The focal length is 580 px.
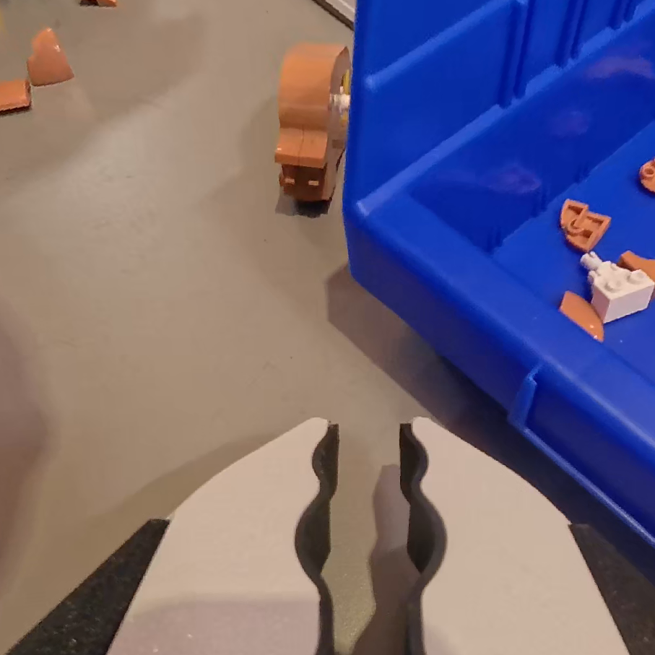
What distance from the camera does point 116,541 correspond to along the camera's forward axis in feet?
0.519

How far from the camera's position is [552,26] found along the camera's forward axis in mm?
169

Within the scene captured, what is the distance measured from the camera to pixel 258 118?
258 mm

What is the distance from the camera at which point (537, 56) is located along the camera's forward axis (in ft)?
0.560

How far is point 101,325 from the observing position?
0.203 metres

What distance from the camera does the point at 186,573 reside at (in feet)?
0.261

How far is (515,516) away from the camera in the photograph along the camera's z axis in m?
0.089

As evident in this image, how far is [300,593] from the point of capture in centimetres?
7.5

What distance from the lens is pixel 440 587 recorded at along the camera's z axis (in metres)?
0.075
